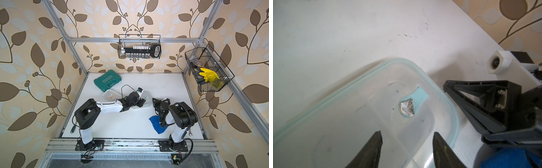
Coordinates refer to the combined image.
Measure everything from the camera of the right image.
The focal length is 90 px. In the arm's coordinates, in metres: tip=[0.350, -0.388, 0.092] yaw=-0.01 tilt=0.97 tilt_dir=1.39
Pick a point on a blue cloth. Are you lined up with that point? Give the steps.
Blue cloth: at (505, 158)
Going straight down, the gripper lands at: (396, 136)
Gap right in the image ≈ 0.186 m
Gap up in the image ≈ -0.033 m
Image right, in the arm's axes = (cos(yaw), sin(yaw)) = (cos(-0.01), sin(-0.01)) = (1.000, -0.010)
Image up, in the arm's axes = (-sin(yaw), cos(yaw)) = (0.010, 1.000)
Move = gap right × image right + gap up × image up = 0.186 × (1.000, -0.010) + (-0.033) × (0.010, 1.000) = (0.186, -0.035) m
New position = tip + move = (0.350, -0.388) + (0.186, -0.035) = (0.536, -0.423) m
Distance to move = √(0.186² + (-0.035)²) = 0.189 m
Lined up (within 0.02 m)? 0.189 ≥ 0.02, so no
